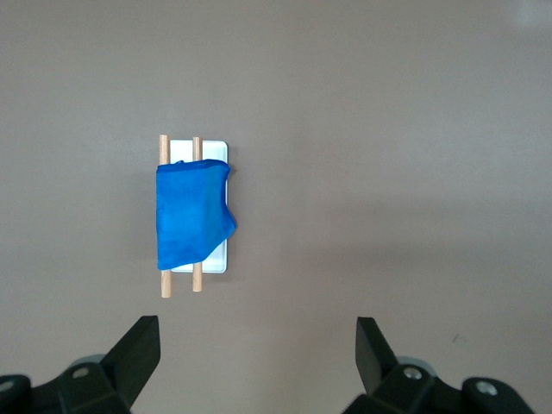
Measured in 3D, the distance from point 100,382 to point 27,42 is 0.711m.
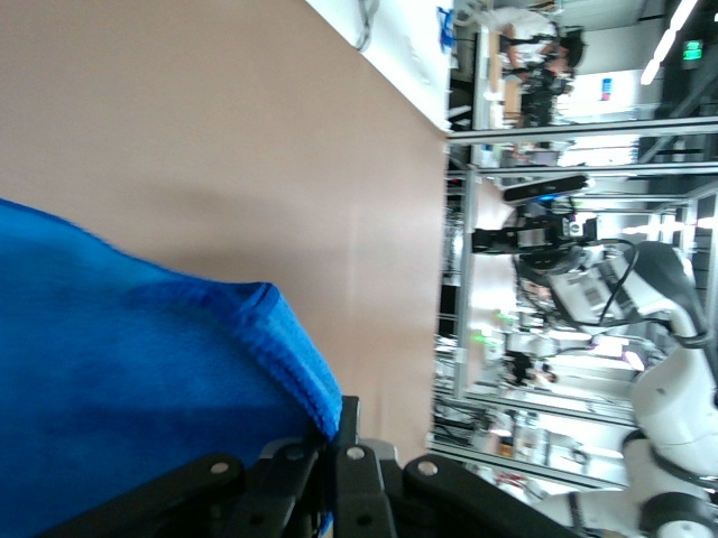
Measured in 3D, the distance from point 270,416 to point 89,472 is 0.059m.
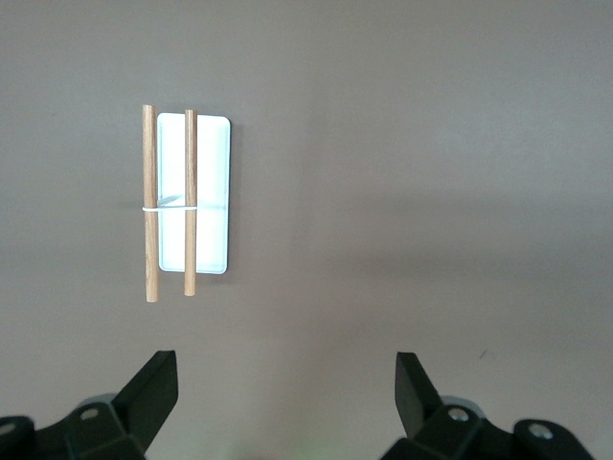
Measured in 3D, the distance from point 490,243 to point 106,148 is 0.626m.
